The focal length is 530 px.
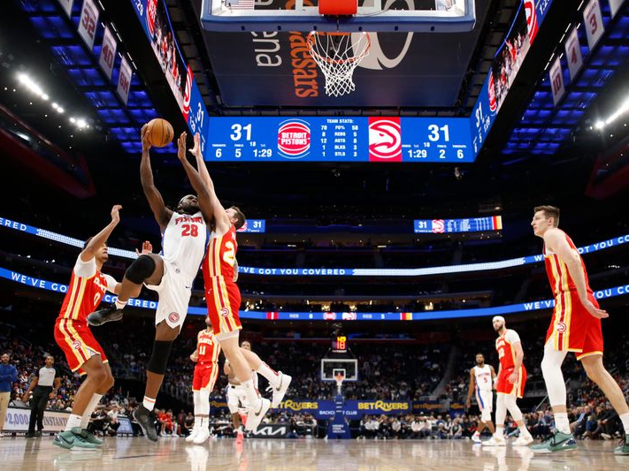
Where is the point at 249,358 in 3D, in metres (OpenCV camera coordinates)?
(-0.71, 1.36, 5.91)

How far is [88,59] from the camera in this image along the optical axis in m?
13.5

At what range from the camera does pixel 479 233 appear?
29.5m

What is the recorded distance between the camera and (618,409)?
4.51 meters

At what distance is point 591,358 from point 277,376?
3083 mm

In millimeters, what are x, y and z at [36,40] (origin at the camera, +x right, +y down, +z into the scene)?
(-7947, -5598, 15476)

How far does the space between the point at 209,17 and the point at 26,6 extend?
7.03 metres

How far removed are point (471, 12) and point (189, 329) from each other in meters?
28.2

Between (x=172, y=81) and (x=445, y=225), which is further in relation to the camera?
(x=445, y=225)

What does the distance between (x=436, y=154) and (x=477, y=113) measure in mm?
1672

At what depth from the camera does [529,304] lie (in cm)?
2583

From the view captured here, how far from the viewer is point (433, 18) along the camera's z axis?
268 inches

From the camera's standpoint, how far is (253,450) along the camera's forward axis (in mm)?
5480

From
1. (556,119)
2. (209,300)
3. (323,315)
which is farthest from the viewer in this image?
(323,315)

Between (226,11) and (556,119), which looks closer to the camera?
(226,11)

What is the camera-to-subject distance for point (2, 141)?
19316 mm

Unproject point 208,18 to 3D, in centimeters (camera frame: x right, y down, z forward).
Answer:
(-137, -281, 692)

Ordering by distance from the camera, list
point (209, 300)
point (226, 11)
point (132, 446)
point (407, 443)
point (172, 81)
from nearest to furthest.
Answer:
point (209, 300)
point (132, 446)
point (226, 11)
point (407, 443)
point (172, 81)

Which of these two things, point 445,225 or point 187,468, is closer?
point 187,468

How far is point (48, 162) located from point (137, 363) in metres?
10.0

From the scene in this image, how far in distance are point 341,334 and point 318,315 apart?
10.3ft

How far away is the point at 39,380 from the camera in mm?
9528

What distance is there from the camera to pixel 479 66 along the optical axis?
16008 millimetres
